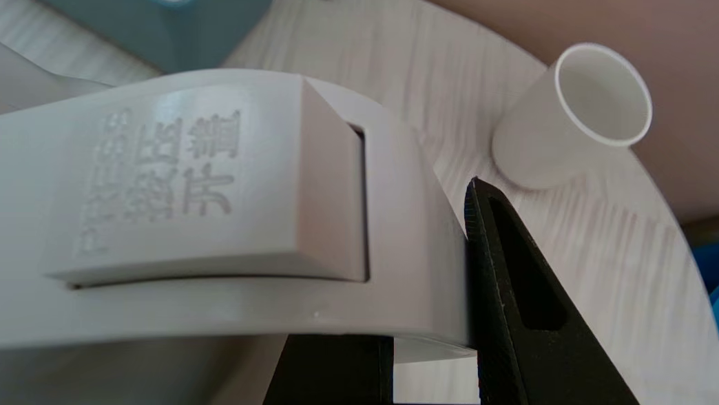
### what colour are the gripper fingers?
black

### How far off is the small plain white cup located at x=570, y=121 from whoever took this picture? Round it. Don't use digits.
Twenty-seven centimetres

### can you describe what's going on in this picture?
a close-up view shows a pale plastic object with a raised press button marked in english and chinese, right by the black gripper fingers. behind it is a light table with a rounded edge, with a small white cup standing on it and a grey-blue flat item near the top left.

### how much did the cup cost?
can't tell from the photo

